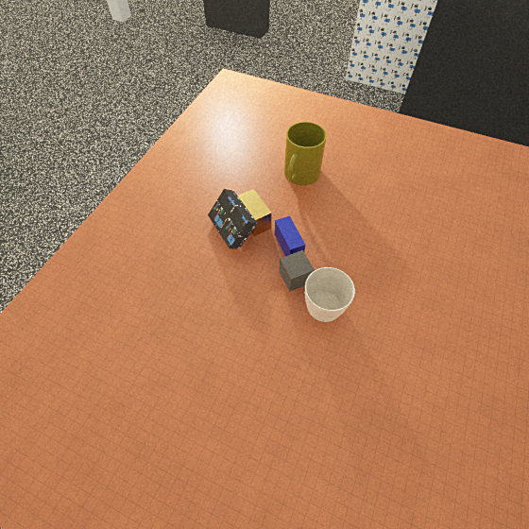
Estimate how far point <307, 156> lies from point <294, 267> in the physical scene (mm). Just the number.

273

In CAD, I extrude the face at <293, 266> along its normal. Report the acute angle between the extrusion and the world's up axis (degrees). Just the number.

0

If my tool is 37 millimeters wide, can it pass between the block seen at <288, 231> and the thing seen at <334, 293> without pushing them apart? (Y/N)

Y.

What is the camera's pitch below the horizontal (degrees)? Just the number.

58

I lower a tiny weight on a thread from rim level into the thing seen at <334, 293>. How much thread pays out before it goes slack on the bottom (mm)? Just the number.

73

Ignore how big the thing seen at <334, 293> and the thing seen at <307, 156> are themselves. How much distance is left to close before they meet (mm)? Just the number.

260

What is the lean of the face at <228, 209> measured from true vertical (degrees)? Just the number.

39

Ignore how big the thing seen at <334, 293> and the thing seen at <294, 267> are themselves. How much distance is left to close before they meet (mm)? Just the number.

14

